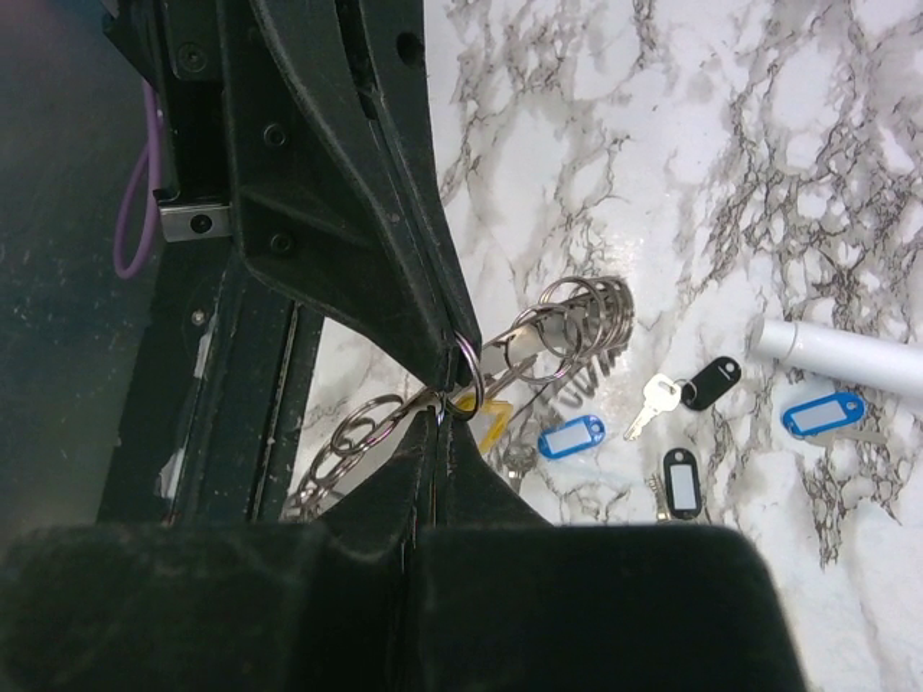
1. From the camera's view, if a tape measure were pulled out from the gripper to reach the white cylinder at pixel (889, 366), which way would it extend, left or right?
right
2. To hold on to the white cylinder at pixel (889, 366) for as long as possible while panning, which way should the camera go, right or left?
right
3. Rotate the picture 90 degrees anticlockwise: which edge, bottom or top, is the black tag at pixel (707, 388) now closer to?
top
